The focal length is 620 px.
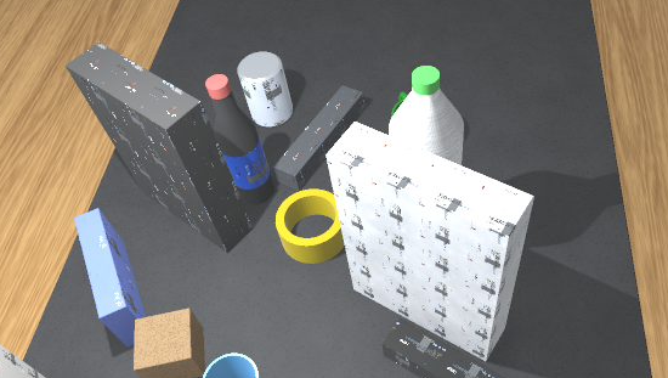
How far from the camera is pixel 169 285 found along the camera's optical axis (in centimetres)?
92.1

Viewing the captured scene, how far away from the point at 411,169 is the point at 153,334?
416 millimetres

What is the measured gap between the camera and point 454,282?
682 millimetres

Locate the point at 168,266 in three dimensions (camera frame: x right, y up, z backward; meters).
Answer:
(-0.250, -0.118, -0.941)

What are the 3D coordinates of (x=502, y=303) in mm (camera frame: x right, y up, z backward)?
(191, -130, -694)

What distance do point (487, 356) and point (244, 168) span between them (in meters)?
0.434

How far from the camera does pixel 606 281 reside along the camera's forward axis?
32.79 inches

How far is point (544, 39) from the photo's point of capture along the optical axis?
1.148m

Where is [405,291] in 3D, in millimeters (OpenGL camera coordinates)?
(90, -129, -776)

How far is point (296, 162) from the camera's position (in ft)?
3.232

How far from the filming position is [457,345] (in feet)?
2.632

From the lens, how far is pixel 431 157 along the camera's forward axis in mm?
629

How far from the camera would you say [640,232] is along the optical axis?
1.676 meters

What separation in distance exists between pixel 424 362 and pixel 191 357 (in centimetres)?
29.2

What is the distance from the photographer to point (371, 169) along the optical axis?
0.629 m
